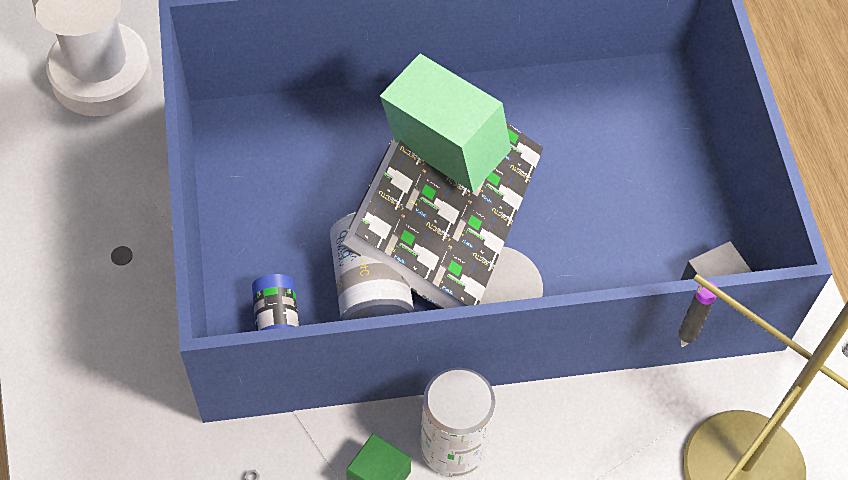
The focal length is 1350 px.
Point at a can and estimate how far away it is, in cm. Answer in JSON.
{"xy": [456, 421], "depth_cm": 121.7}
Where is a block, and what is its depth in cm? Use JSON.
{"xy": [447, 122], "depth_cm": 129.5}
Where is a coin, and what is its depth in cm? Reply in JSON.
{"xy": [121, 255], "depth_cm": 143.0}
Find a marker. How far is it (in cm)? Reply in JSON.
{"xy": [696, 315], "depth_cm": 117.6}
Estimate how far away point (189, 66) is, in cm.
147.3
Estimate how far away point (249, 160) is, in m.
1.491
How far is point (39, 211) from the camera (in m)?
1.456
